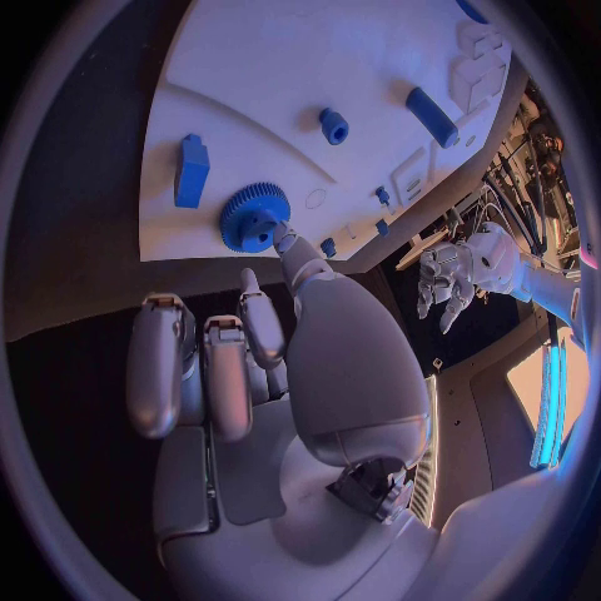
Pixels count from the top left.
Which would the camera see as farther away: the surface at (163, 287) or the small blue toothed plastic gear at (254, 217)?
The surface at (163, 287) is more distant.
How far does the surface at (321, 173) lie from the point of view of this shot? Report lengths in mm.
About 124 mm from the camera.
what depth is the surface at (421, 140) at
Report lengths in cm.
Roughly 12.2 cm.
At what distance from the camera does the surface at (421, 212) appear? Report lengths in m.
The camera is 0.340 m from the surface at (421, 212).
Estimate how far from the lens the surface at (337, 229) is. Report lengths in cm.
It's about 23.0 cm away.
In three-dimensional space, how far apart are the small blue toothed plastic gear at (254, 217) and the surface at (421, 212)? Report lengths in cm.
About 44.0 cm.
